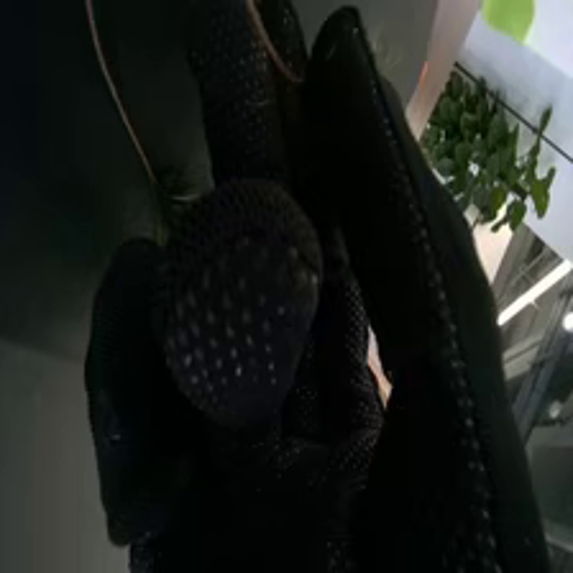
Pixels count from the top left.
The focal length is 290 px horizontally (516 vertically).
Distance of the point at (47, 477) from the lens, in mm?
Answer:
141 mm
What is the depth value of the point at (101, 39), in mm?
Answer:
96 mm
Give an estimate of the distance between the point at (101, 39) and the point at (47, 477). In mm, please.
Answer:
123 mm
